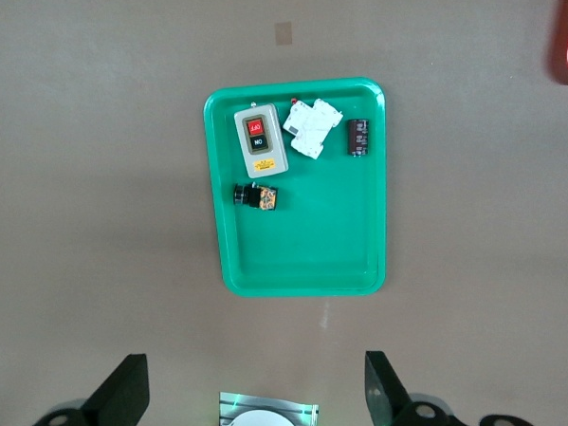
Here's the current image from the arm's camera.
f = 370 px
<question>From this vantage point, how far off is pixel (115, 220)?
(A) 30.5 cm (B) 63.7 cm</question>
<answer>(B) 63.7 cm</answer>
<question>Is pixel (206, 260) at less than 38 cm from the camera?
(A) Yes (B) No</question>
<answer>(B) No</answer>
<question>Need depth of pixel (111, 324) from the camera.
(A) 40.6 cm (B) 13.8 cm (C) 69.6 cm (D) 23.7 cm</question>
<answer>(C) 69.6 cm</answer>
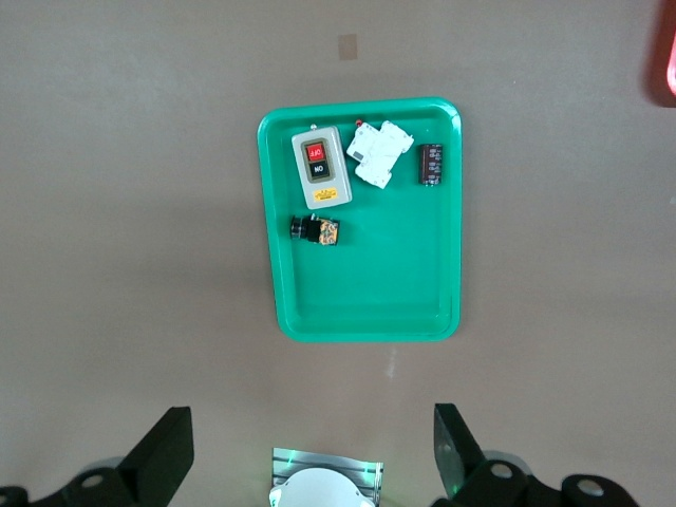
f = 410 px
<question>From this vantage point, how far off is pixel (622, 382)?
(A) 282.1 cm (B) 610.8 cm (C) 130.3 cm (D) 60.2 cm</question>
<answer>(D) 60.2 cm</answer>
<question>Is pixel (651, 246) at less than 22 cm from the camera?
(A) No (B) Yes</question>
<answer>(A) No</answer>
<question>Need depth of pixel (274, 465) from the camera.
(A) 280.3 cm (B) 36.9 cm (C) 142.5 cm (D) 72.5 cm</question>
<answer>(D) 72.5 cm</answer>
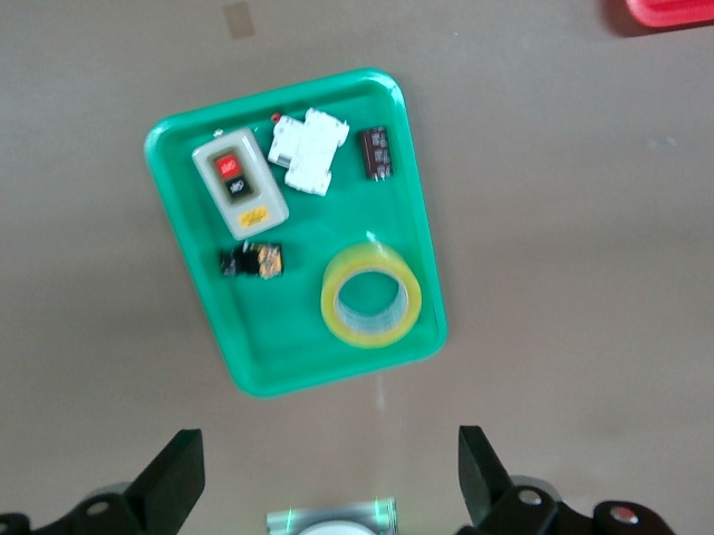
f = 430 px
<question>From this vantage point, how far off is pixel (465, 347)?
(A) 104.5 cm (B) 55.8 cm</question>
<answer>(B) 55.8 cm</answer>
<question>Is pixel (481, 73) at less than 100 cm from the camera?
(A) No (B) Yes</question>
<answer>(B) Yes</answer>
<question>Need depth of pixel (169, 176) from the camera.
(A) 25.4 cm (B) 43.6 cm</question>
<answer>(B) 43.6 cm</answer>
